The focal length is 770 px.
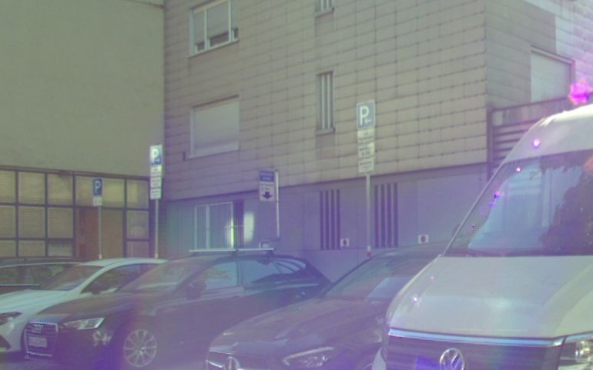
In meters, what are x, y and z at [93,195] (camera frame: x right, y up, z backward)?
(-5.49, -0.35, -22.97)

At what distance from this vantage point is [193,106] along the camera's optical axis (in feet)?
74.9

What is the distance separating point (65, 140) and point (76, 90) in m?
1.40

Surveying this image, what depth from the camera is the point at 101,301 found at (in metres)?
10.7

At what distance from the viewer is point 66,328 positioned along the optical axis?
33.0ft

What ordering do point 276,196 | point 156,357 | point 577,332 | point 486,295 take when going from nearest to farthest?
point 577,332
point 486,295
point 156,357
point 276,196

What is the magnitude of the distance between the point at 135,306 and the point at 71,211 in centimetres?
1288

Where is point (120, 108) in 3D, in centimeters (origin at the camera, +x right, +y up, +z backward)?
(-479, 207, -2333)

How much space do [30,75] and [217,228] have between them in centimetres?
607

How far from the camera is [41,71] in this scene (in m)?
22.1

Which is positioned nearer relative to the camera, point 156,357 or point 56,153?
point 156,357

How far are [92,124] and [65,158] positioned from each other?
1239 millimetres

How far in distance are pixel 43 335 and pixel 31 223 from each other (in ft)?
37.8

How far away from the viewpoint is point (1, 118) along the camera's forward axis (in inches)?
843

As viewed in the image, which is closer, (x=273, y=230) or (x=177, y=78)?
(x=273, y=230)

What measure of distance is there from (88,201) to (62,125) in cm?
212

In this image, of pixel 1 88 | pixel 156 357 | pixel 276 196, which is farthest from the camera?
pixel 1 88

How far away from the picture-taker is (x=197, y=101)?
74.4 ft

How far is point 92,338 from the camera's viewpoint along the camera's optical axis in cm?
990

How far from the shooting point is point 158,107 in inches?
948

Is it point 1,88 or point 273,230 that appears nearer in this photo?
point 273,230

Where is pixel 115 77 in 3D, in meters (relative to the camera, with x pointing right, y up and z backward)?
(-4.93, 2.89, -23.35)

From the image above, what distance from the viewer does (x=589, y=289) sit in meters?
3.70
